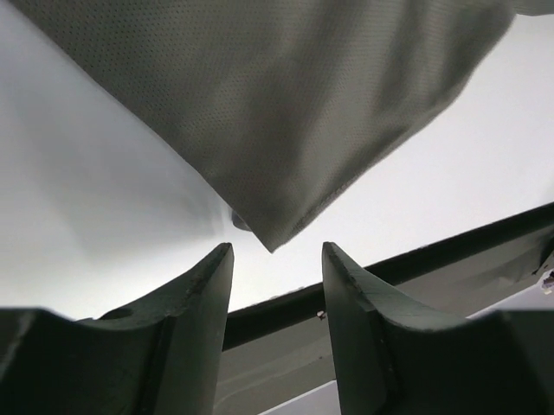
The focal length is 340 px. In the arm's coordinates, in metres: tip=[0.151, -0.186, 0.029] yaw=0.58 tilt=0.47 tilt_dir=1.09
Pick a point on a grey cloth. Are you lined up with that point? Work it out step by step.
Grey cloth: at (281, 97)
Spot straight below the gripper: (269, 239)
Error right in the image: about 0.010 m
Error up in the image: about 0.061 m
Image right, in the arm's axes = (cos(yaw), sin(yaw)) = (cos(0.58), sin(0.58)) = (0.836, 0.548)
Image up, in the arm's axes = (-sin(yaw), cos(yaw)) = (-0.548, 0.836)
Move = error right * image right + error up * image up = 0.010 * (0.836, 0.548) + 0.061 * (-0.548, 0.836) = (-0.025, 0.056) m
Goal = tip + move = (0.151, -0.186) + (-0.025, 0.056) = (0.126, -0.130) m
Distance to move = sqrt((-0.025)^2 + 0.056^2) = 0.061 m
Lined up (within 0.02 m)? 0.061 >= 0.02, so no
